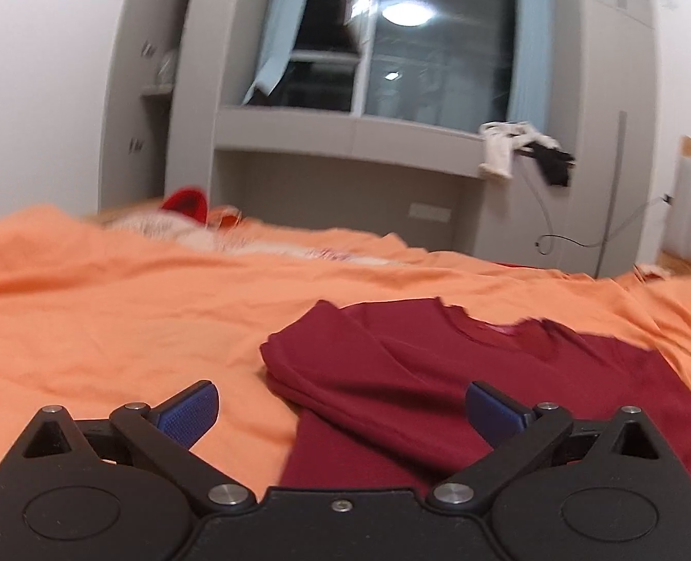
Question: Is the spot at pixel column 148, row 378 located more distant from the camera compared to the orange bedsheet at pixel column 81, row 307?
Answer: Nope.

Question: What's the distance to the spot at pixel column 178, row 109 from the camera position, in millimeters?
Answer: 1714 millimeters.

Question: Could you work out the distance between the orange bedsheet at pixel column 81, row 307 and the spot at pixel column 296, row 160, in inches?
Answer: 80.8 inches.

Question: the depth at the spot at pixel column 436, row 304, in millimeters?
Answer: 480 millimeters.

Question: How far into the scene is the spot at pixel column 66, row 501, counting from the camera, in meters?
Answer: 0.047 meters.

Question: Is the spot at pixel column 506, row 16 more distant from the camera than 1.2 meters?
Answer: Yep.

